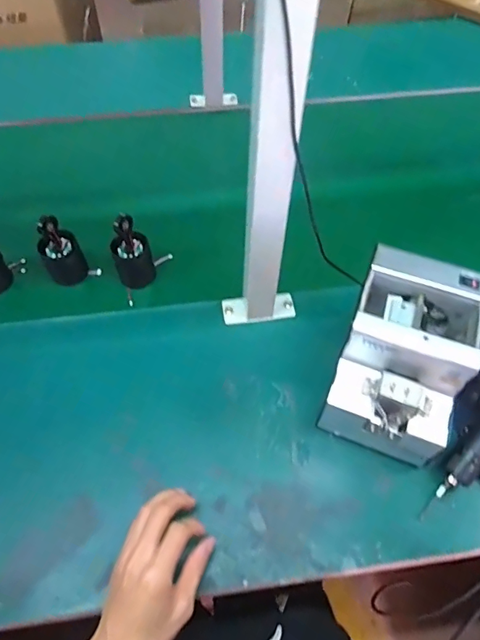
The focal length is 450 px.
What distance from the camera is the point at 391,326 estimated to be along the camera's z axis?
45.7 centimetres

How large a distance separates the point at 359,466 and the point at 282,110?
385 millimetres

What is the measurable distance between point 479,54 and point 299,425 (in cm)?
104.6

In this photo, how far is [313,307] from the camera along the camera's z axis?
0.631 m

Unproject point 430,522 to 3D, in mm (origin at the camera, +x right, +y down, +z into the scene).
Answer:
(200, 211, 491)

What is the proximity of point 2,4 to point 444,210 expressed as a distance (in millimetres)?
1466

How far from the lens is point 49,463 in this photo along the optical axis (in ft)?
1.741

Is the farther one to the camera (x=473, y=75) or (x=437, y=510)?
(x=473, y=75)

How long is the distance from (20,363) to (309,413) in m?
0.379

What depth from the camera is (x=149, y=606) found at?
1.274ft

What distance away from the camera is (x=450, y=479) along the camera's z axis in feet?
1.634

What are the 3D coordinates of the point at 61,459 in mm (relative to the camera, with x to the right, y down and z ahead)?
(-209, 162, 534)

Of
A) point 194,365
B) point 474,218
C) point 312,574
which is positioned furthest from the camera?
point 474,218

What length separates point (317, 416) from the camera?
0.546 m

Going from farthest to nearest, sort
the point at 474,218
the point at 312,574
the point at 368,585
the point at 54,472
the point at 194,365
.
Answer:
the point at 368,585 → the point at 474,218 → the point at 194,365 → the point at 54,472 → the point at 312,574

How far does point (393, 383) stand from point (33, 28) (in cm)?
157.3

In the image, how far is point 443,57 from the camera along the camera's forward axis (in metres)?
1.074

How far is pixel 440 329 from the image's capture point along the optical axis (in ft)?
1.721

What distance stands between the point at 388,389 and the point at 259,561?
218 millimetres

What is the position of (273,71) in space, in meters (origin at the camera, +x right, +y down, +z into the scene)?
(0.026, -0.193, 0.338)

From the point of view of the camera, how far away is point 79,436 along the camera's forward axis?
21.55 inches

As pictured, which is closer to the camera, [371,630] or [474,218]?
[474,218]
